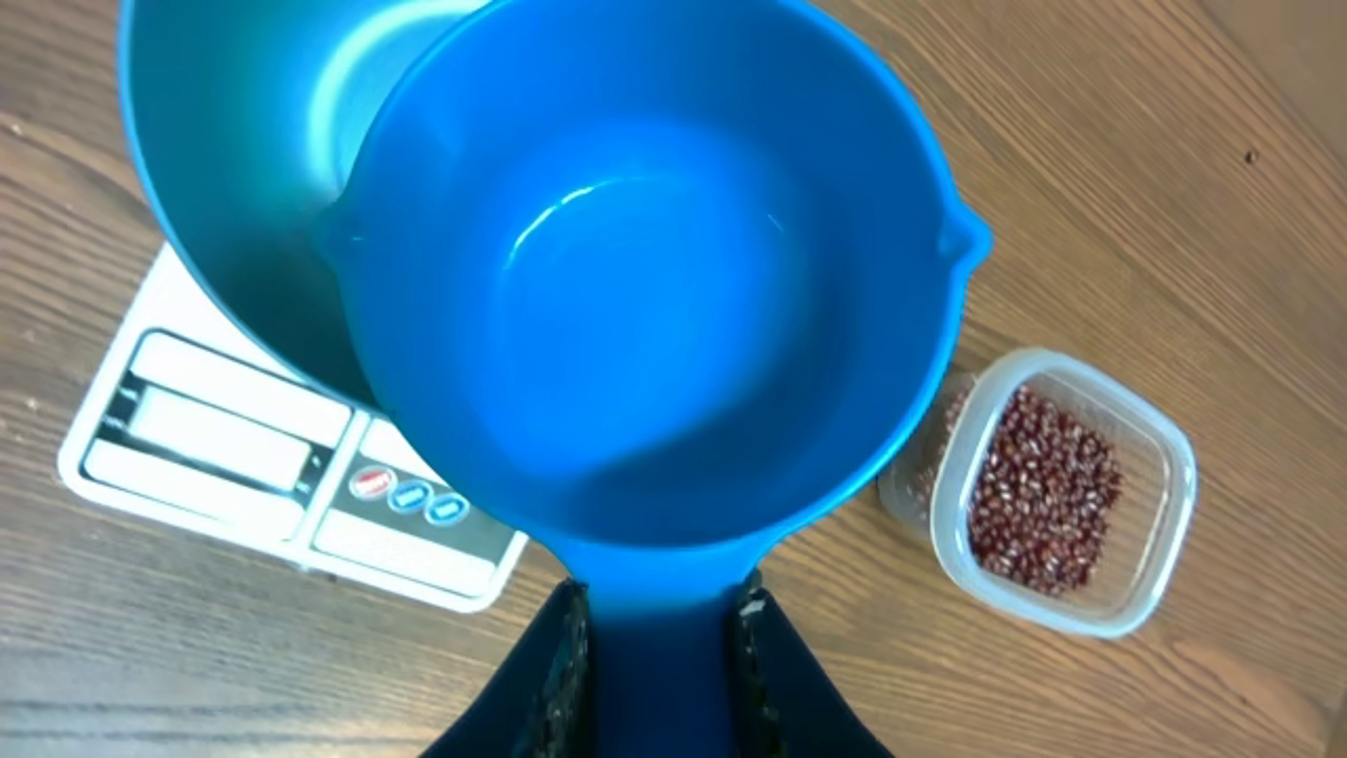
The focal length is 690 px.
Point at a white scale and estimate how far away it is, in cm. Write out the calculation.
Location: (213, 449)
Edges: (106, 356), (403, 595)
Size in the image = √((403 − 106)² + (595 − 356)²) = 381 px
Physical size ≈ 12.7 cm
Distance = focal length × physical size ÷ size in the image = 690 × 12.7 ÷ 381 = 23.0 cm
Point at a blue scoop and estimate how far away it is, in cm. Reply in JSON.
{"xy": [653, 238], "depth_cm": 13.2}
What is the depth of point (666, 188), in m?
0.13
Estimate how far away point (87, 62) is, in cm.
22.1
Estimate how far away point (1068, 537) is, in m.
0.36
